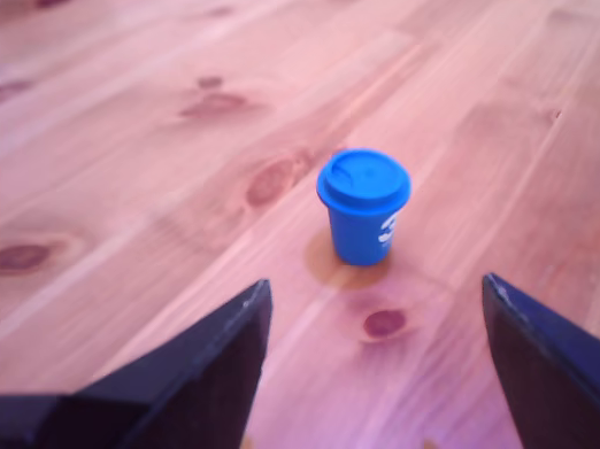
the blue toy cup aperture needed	0.032m
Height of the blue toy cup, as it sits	0.042m
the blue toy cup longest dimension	0.045m
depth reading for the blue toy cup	0.189m
